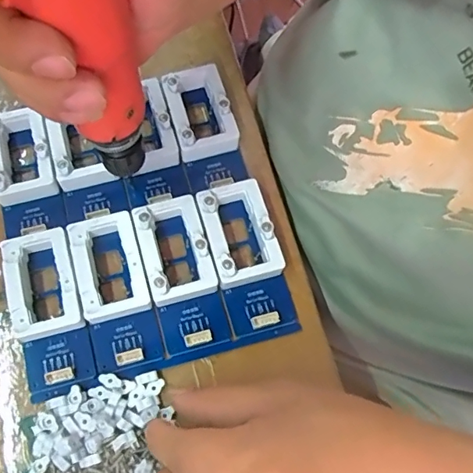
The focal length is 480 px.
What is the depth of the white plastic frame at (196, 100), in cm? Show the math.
Edge pixels: (188, 68), (212, 157)
Actual size ≈ 6.2 cm
Size in the image = √((212 − 188)² + (157 − 68)²) = 92 px
Distance = focal length × actual size / size in the image = 480 × 6.2 / 92 = 32.3 cm
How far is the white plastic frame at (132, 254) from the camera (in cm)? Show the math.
Edge pixels: (95, 218), (119, 318)
Actual size ≈ 6.3 cm
Size in the image = √((119 − 95)² + (318 − 218)²) = 103 px
Distance = focal length × actual size / size in the image = 480 × 6.3 / 103 = 29.4 cm
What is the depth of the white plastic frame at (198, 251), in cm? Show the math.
Edge pixels: (162, 200), (189, 299)
Actual size ≈ 6.3 cm
Size in the image = √((189 − 162)² + (299 − 200)²) = 103 px
Distance = focal length × actual size / size in the image = 480 × 6.3 / 103 = 29.4 cm
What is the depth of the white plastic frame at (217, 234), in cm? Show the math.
Edge pixels: (228, 184), (256, 281)
Actual size ≈ 6.3 cm
Size in the image = √((256 − 228)² + (281 − 184)²) = 101 px
Distance = focal length × actual size / size in the image = 480 × 6.3 / 101 = 29.9 cm
